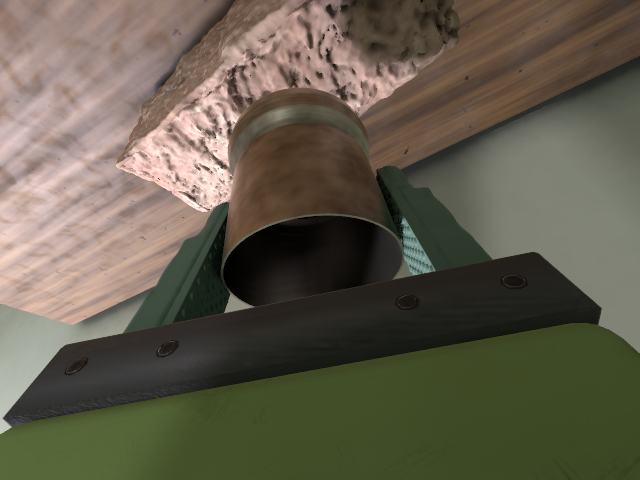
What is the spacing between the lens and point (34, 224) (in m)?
0.410

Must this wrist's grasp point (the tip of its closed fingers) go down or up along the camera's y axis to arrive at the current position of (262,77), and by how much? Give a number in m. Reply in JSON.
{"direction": "up", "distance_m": 0.085}

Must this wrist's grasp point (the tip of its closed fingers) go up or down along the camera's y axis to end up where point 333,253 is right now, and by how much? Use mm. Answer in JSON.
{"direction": "down", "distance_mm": 26}

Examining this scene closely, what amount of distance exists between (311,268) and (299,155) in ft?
0.234

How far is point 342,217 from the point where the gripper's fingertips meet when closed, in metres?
0.023

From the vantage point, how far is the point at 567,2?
281 mm

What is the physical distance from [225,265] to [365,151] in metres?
0.090

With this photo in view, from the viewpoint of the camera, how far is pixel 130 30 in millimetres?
262

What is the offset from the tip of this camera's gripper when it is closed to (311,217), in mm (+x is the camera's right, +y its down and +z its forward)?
(1, 5, 19)

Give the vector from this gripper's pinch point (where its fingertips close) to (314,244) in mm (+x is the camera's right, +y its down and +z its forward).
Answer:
(3, 21, 10)

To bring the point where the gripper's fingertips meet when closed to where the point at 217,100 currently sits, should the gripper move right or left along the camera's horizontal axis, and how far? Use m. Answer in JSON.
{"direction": "left", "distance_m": 0.060}

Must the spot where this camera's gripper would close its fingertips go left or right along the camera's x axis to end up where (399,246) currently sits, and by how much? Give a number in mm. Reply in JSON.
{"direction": "right", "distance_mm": 38}

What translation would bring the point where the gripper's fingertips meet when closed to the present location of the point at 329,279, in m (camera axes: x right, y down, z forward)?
(0.011, 0.039, -0.003)

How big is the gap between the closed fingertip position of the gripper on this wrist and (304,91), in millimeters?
56

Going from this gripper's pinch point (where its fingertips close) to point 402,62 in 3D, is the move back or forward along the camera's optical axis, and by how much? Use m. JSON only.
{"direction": "forward", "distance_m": 0.037}

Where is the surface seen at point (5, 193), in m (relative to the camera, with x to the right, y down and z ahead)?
(-0.336, -0.050, 0.369)

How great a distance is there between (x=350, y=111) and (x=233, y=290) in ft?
0.327

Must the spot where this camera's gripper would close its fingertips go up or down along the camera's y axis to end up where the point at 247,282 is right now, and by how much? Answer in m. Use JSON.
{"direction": "down", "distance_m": 0.038}

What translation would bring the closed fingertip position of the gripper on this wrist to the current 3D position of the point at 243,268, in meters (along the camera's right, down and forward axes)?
(-0.030, 0.032, -0.021)

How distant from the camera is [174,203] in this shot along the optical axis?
1.341 feet
